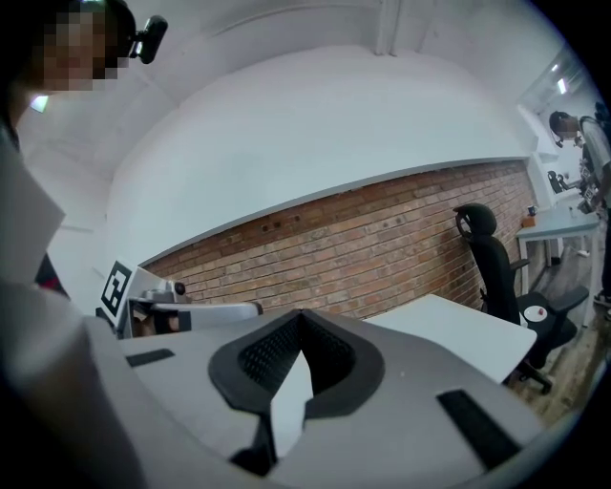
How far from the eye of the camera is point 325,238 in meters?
0.752

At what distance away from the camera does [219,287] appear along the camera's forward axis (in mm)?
816

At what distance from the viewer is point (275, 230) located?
79.3 centimetres

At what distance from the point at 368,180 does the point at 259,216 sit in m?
0.580

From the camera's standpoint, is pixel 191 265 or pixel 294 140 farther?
pixel 191 265

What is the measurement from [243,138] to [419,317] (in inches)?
51.29

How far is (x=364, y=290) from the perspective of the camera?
69.7 centimetres

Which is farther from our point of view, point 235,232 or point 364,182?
point 235,232

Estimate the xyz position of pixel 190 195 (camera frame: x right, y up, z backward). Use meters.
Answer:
(-0.699, 0.280, -0.727)

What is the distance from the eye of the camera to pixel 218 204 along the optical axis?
2.280 ft

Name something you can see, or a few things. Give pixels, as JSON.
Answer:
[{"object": "table", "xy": [457, 329]}]

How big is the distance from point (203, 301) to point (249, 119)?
1.231 meters

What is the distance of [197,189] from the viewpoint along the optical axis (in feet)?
2.369

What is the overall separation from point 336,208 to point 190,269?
1.063 meters

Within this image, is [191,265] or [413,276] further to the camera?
[191,265]

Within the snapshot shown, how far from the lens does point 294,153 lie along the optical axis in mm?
660

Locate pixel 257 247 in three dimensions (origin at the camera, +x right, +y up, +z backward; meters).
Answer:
(-0.269, -0.040, -0.800)

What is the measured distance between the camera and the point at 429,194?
2.244 ft
